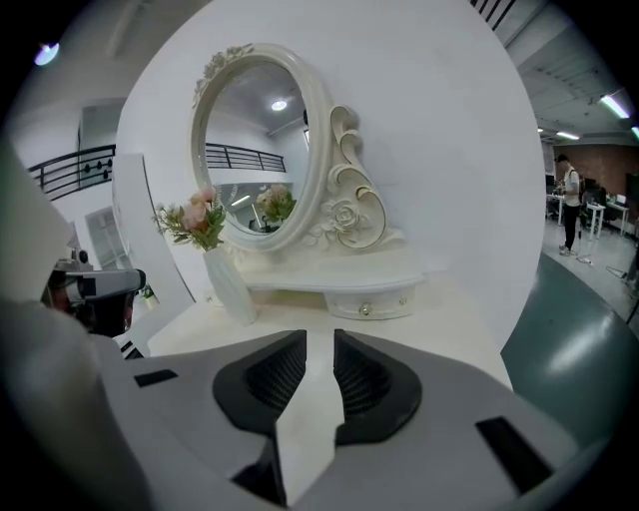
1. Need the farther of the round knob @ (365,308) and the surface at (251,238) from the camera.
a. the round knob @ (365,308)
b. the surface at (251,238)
b
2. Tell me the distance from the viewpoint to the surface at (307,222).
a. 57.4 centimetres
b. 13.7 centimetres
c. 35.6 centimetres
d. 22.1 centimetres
c
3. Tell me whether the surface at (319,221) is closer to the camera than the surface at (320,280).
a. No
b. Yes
a
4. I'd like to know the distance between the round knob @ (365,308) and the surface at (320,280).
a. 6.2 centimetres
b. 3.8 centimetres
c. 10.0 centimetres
c
